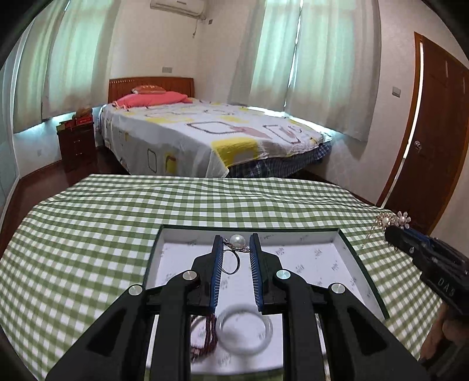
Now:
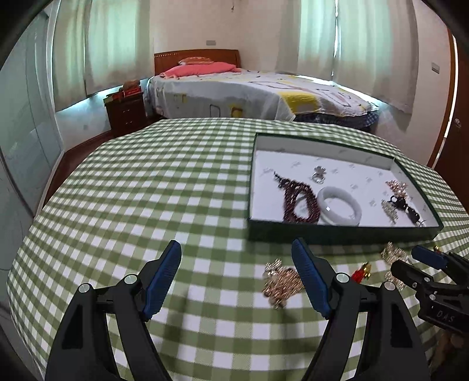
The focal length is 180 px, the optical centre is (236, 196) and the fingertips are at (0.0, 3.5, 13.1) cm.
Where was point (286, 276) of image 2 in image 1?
out of view
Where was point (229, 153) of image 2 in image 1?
[140, 234]
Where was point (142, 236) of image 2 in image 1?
[55, 318]
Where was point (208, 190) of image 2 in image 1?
[115, 285]
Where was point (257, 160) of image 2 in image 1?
[163, 257]
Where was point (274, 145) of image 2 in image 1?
[185, 236]
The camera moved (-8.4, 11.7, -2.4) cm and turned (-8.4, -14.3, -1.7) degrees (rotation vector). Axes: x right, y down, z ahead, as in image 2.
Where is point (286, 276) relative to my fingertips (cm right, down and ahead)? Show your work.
In image 1: out of view, so can't triangulate
Depth ≈ 15.1 cm
Right of the camera ≈ 4.6 cm
Down from the camera ≈ 7.4 cm
Offset = (right, down, depth) − fingertips = (4.6, 7.4, 15.1) − (0.0, 3.5, 13.1) = (4.6, 3.9, 2.0) cm
Is that point where the fingertips would close? no
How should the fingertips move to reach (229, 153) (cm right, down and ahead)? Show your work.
In image 1: (140, 234)
Lens distortion: too large to triangulate
Depth ≈ 32.4 cm
Right of the camera ≈ -1.4 cm
Down from the camera ≈ -7.9 cm
Offset = (right, down, depth) − fingertips = (-1.4, -7.9, 32.4) − (0.0, 3.5, 13.1) = (-1.4, -11.4, 19.3) cm
Is that point where the fingertips would close? no
